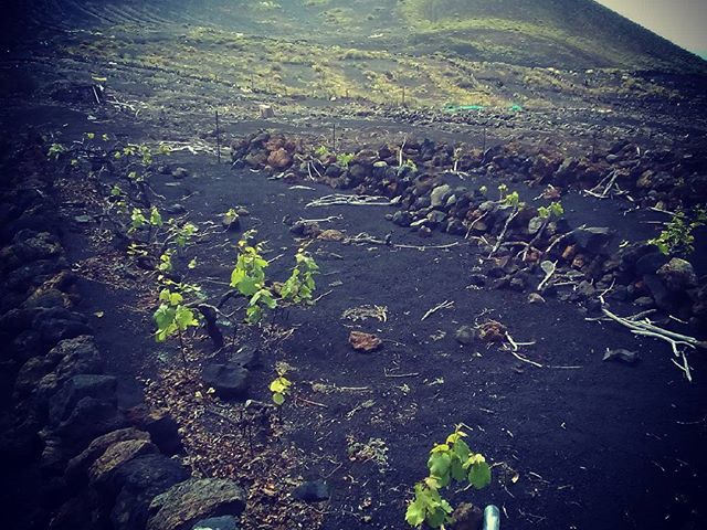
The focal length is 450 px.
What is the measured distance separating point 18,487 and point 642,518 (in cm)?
527

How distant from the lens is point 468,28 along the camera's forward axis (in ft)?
185

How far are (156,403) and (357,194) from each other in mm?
7612

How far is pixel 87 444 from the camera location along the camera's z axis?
403cm

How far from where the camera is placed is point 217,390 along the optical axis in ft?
16.1

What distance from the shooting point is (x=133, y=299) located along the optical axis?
6648 mm

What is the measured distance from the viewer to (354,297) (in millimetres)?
6949

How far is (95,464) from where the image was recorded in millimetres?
3672

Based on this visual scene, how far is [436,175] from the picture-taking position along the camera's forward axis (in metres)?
11.6

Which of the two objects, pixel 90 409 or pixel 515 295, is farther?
pixel 515 295

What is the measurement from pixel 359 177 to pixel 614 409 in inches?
333

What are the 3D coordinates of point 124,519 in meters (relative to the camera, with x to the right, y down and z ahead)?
(-1.69, 1.88, 3.29)

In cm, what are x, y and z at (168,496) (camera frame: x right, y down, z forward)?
(-137, 171, 329)

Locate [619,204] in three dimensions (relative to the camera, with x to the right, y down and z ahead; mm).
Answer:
(6094, -1381, 10227)

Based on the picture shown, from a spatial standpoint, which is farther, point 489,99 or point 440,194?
point 489,99

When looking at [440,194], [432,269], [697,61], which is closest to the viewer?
[432,269]

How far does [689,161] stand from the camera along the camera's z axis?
37.1 feet

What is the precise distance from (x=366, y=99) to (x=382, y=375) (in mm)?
27710

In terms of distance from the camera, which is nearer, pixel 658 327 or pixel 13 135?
pixel 658 327

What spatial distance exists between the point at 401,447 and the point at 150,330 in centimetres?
376

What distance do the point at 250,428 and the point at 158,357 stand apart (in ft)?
6.56

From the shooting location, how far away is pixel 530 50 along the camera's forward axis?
50.3 meters

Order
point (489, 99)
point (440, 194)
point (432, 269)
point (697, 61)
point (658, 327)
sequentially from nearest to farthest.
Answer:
point (658, 327)
point (432, 269)
point (440, 194)
point (489, 99)
point (697, 61)
